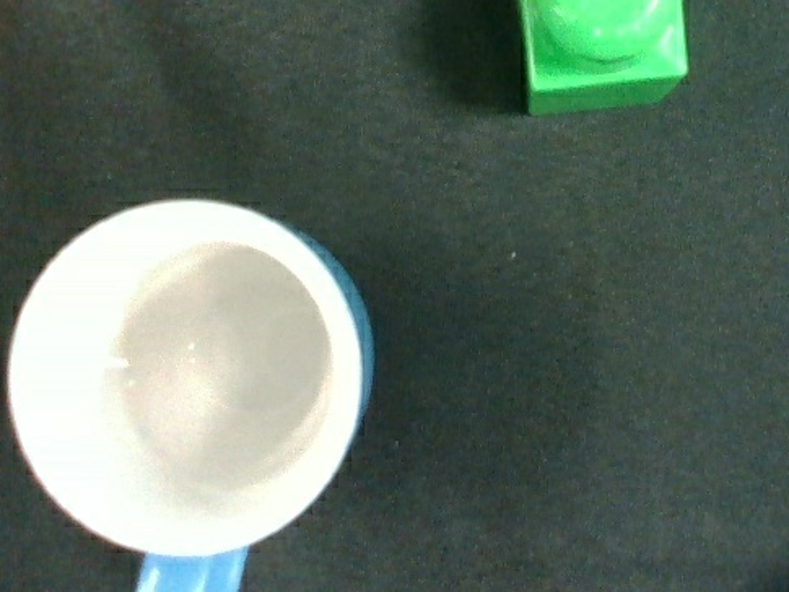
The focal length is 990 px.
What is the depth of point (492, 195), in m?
0.229
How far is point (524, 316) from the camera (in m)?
0.229
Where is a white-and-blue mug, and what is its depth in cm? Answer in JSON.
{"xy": [184, 373], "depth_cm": 21.3}
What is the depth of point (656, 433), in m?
0.228
